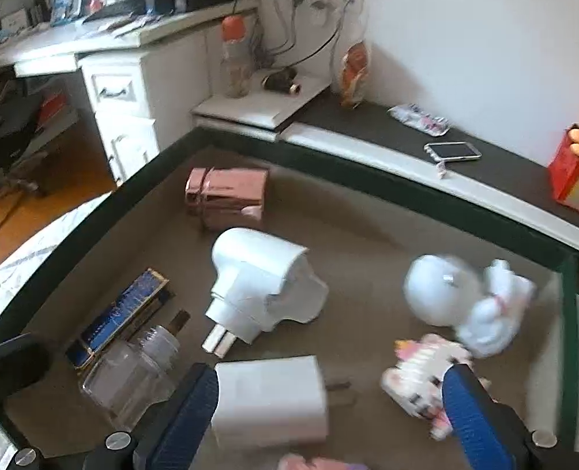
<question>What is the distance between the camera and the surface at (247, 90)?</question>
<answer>106.6 cm</answer>
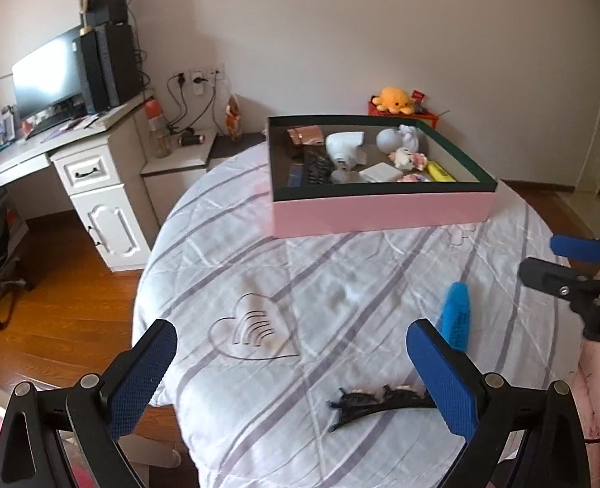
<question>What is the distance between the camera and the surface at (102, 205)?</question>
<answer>90.6 cm</answer>
